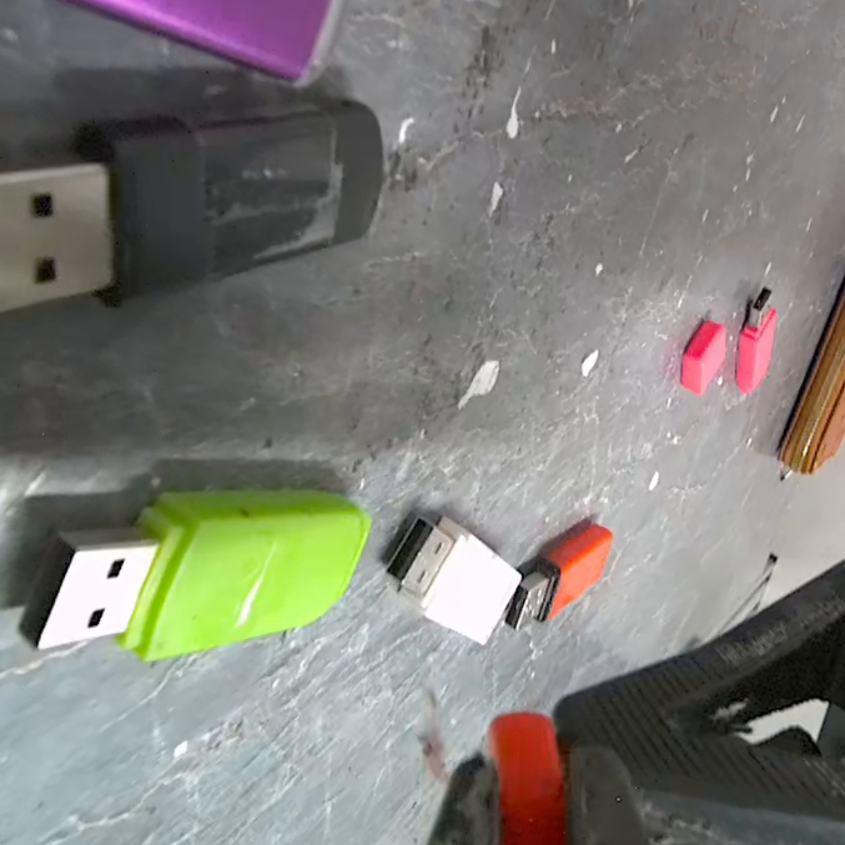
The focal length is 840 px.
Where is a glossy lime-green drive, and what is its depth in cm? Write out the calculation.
Position in the image: (253, 568)
Opposite edges: (244, 492), (244, 639)
Size in pixels = 639 − 492 = 147 px
Actual size ≈ 2.0 cm
Distance = focal length × actual size ÷ size in pixels = 840 × 2.0 ÷ 147 = 11.4 cm
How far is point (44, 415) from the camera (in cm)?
8.9
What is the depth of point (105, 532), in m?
0.099
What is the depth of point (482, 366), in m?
0.167
